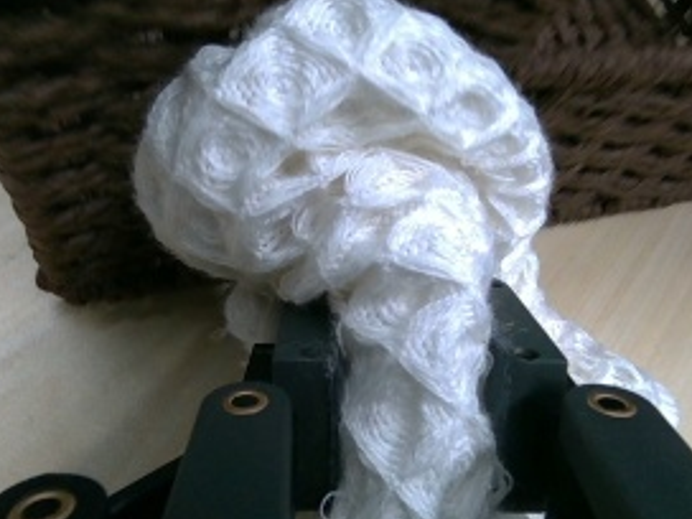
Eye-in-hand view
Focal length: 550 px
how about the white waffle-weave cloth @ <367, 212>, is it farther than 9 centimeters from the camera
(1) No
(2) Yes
(1) No
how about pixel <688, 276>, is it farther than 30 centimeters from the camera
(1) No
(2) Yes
(1) No
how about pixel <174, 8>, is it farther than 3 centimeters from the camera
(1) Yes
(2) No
(1) Yes
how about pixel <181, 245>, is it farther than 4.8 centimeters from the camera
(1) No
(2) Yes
(2) Yes
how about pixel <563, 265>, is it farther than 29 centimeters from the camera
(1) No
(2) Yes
(1) No
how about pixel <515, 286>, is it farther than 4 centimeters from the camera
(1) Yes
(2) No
(1) Yes
